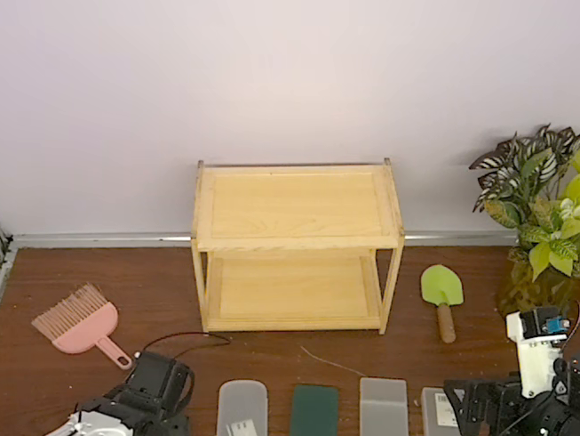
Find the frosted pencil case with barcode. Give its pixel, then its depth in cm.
(384, 402), 98.8 cm
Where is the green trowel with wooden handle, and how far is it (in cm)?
(441, 286), 115.7 cm
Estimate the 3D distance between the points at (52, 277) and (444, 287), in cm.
72.1
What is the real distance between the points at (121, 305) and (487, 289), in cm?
64.9
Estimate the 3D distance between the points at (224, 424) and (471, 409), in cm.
41.0
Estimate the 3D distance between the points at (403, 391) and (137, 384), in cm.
43.9
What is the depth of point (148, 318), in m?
1.12
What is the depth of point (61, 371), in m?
1.06
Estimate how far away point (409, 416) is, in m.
0.97
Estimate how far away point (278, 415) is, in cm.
98.4
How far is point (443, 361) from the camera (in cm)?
105.9
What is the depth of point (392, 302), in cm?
102.7
